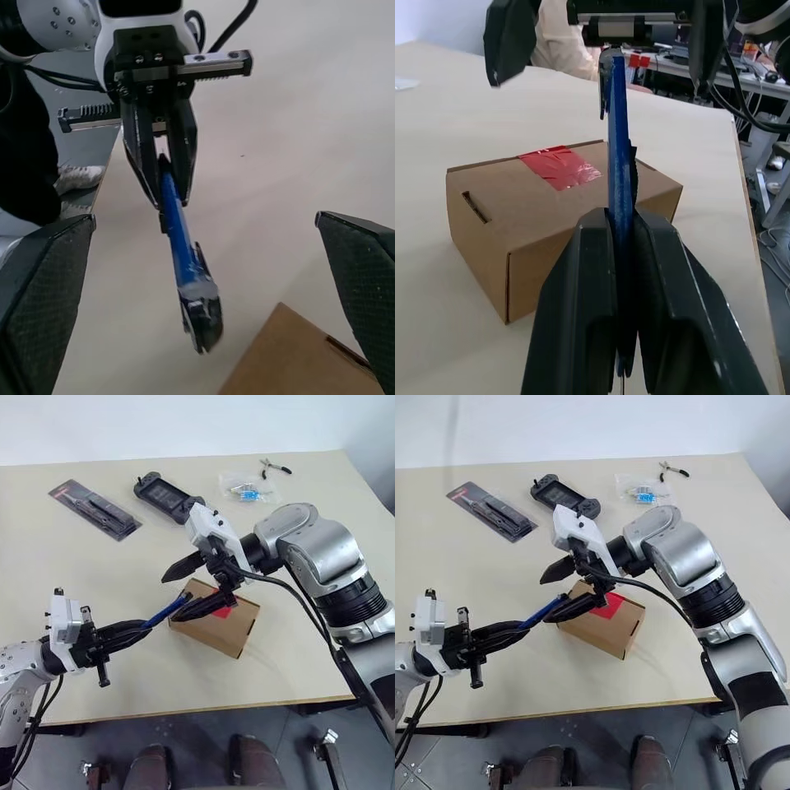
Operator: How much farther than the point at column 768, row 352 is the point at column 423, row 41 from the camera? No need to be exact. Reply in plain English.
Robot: Relative to the camera, the point at column 423, row 41 is deeper than the point at column 768, row 352 by 0.59 meters.
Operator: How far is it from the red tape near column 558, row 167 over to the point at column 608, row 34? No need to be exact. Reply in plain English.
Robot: distance from the red tape near column 558, row 167 to the point at column 608, row 34 is roughly 0.10 meters
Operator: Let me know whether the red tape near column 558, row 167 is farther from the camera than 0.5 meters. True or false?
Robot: False.
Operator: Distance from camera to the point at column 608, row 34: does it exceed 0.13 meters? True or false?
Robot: True.
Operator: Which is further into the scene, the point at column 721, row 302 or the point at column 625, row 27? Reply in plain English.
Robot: Ranking the point at column 721, row 302 and the point at column 625, row 27 by depth, the farther comes out as the point at column 625, row 27.
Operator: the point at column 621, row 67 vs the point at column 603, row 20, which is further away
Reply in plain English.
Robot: Between the point at column 621, row 67 and the point at column 603, row 20, the greater distance from the camera belongs to the point at column 603, row 20.
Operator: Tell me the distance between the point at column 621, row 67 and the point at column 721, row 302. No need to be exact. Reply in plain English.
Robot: The straight-line distance between the point at column 621, row 67 and the point at column 721, row 302 is 0.08 meters.
